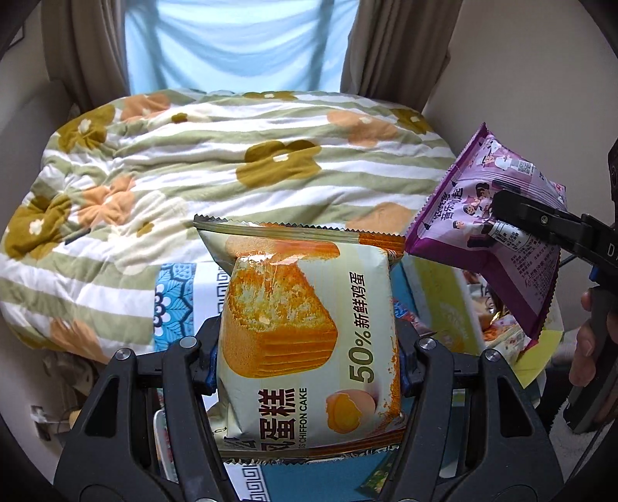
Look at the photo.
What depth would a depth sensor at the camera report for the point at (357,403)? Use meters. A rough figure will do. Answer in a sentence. It's 0.07 meters away.
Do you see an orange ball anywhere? no
